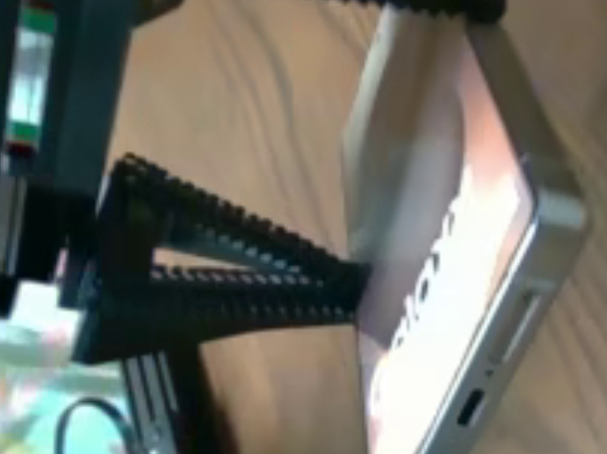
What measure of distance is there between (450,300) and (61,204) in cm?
7.8

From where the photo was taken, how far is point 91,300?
0.214m

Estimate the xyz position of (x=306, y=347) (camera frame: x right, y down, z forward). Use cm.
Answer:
(0.0, 5.7, 45.7)

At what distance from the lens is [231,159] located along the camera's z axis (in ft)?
1.832

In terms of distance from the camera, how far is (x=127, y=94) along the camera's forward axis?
0.738 metres

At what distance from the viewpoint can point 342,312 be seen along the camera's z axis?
9.30 inches

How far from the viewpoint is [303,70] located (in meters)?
0.500

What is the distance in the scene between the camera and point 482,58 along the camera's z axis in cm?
18.8

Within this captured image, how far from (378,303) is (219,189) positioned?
1.174 feet

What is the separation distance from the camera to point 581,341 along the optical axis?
31.5 centimetres

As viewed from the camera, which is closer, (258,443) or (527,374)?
(527,374)

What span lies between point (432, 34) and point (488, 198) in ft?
0.166

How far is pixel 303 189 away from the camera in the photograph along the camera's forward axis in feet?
1.576

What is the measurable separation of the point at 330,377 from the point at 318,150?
0.365ft

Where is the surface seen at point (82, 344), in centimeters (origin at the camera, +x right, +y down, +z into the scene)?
(-5.0, 2.7, 21.4)

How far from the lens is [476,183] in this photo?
176mm

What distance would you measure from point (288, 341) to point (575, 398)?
0.183 metres

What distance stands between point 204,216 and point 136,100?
0.494m

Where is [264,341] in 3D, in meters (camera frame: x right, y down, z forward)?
(-0.021, 0.059, 0.493)
